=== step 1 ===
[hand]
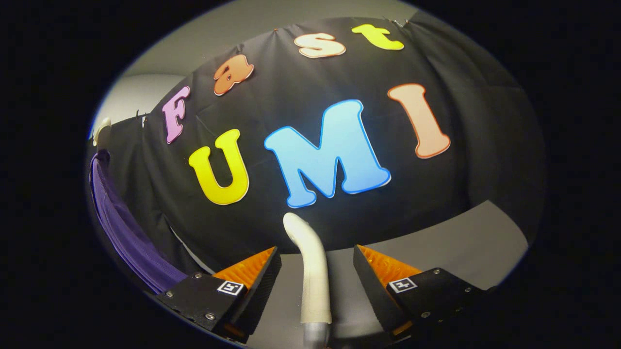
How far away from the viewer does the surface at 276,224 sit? About 58.8cm.
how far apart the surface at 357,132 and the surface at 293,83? About 29.7cm apart.
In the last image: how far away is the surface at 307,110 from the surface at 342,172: My estimate is 25.2cm.
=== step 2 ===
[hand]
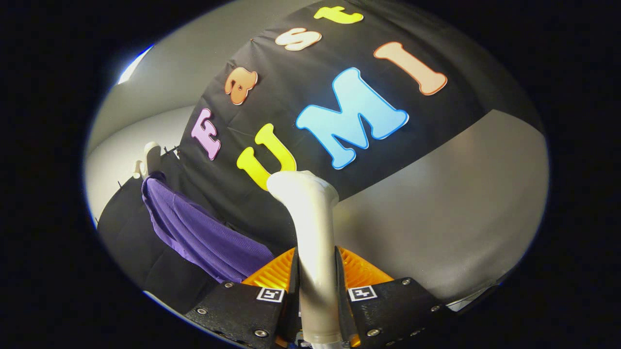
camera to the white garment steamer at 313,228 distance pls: 12.7cm, roughly.
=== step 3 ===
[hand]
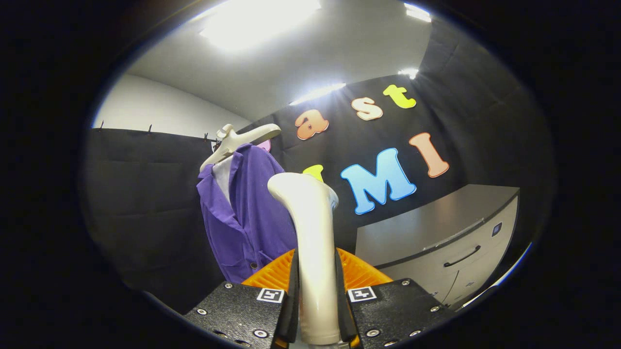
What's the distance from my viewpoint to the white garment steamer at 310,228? About 12.9cm from the camera.
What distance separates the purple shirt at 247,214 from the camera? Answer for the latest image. Approximately 38.8cm.
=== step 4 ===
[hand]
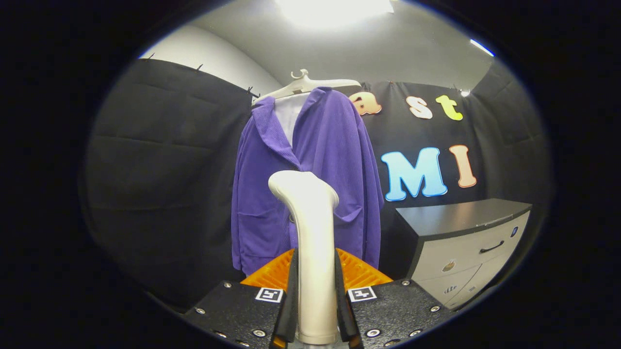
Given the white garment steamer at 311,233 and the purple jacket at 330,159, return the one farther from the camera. The purple jacket is farther.
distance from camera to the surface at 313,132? The camera is 36.3cm from the surface at 313,132.
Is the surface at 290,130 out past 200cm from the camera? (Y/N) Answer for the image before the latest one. N.
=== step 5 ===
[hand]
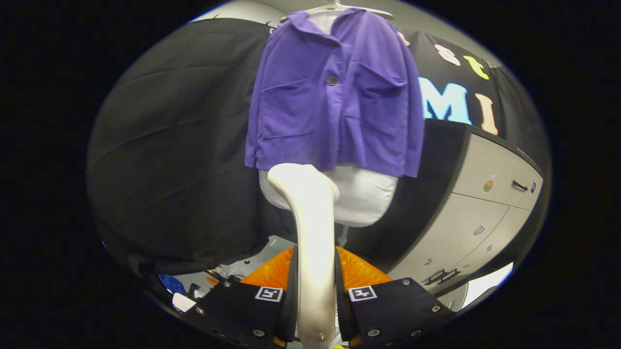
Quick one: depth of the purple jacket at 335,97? It's roughly 22.4cm from the lens.
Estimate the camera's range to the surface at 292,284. Approximately 7.9cm.
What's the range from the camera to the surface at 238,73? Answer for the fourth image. Close to 153.1cm.
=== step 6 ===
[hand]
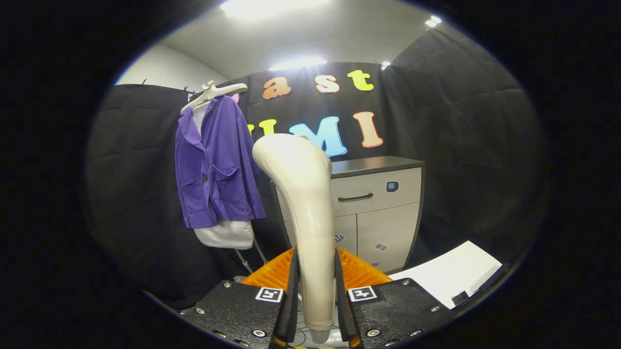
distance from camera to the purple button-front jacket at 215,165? That's 48.2cm.
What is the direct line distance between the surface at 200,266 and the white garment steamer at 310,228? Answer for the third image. Roughly 107.8cm.
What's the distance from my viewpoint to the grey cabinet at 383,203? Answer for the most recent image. Looks like 48.1cm.
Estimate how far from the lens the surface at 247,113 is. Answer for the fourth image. I'd say 114.9cm.
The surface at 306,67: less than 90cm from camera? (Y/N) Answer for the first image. Y.
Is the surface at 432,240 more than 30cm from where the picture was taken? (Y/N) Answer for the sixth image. Y.
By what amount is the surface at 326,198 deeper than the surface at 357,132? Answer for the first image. by 7.7cm
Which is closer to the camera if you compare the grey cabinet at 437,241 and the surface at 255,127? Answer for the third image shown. The grey cabinet at 437,241 is closest.
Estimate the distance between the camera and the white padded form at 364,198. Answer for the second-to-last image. Maybe 29.3cm.
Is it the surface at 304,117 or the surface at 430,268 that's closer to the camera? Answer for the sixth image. The surface at 430,268, it seems.
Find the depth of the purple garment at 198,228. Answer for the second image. The purple garment at 198,228 sits about 24.7cm away.
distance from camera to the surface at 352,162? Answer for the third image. It's 88.3cm away.
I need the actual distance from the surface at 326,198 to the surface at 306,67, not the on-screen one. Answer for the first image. Roughly 53.6cm.
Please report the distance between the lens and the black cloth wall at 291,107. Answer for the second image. The depth is 59.1cm.
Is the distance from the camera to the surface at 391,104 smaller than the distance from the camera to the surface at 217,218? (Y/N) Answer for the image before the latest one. Y.
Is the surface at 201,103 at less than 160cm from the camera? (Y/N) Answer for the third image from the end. Y.
